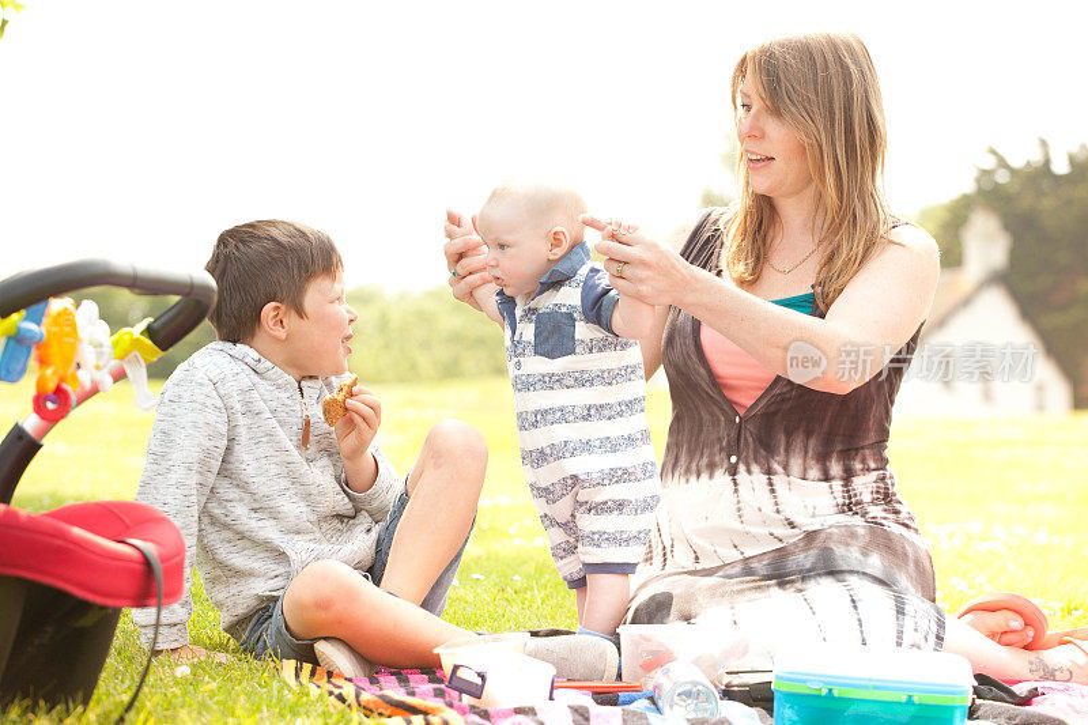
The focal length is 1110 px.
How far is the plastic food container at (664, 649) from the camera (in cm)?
239.8
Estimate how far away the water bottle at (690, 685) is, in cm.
216.2
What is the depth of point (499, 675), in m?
2.209
